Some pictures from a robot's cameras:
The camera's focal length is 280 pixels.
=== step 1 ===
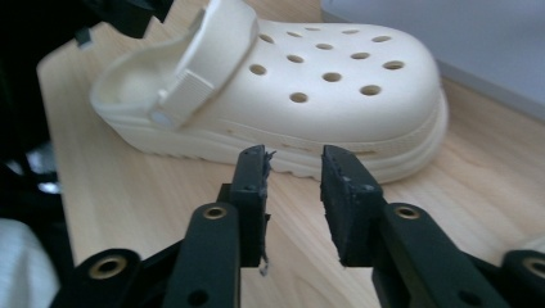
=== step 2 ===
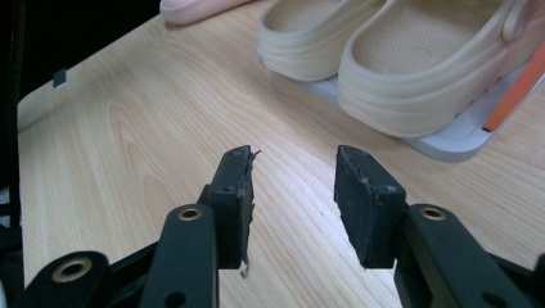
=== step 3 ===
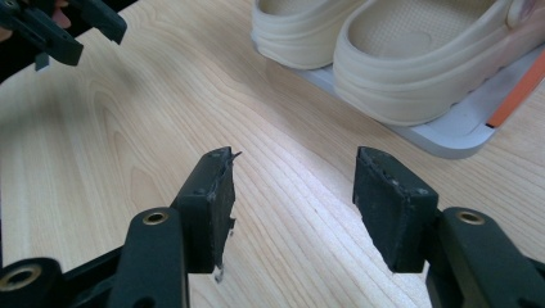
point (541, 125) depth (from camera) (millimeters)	183
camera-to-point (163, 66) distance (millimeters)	329
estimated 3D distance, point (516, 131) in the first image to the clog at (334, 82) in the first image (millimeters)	130
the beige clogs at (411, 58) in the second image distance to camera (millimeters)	207
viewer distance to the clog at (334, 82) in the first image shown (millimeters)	135
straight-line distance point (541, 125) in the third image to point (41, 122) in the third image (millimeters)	474
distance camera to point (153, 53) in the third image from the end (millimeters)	221
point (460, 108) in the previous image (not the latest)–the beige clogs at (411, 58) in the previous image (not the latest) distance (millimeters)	50
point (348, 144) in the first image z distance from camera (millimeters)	142
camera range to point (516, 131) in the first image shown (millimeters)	174
